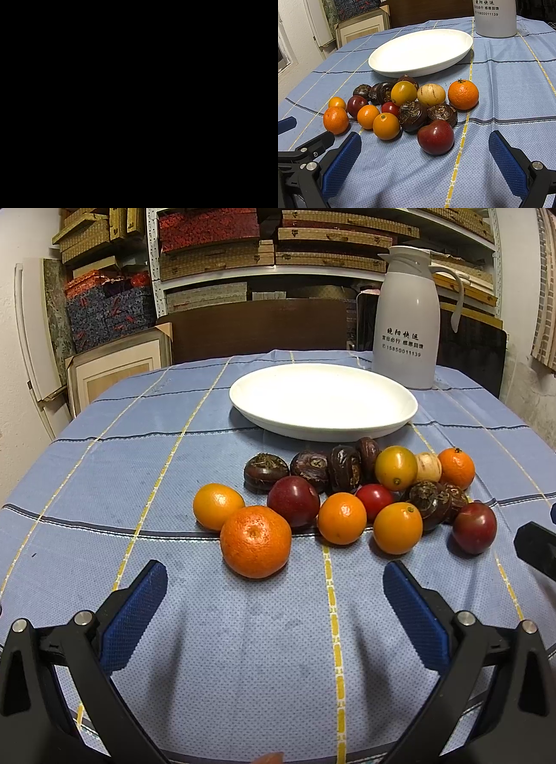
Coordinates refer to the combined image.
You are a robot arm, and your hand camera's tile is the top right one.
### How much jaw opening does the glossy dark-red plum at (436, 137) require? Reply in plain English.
Just about 3.9cm.

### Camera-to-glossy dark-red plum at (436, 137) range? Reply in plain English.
I'd say 15.8cm.

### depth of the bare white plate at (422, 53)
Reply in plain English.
Looks like 40.6cm.

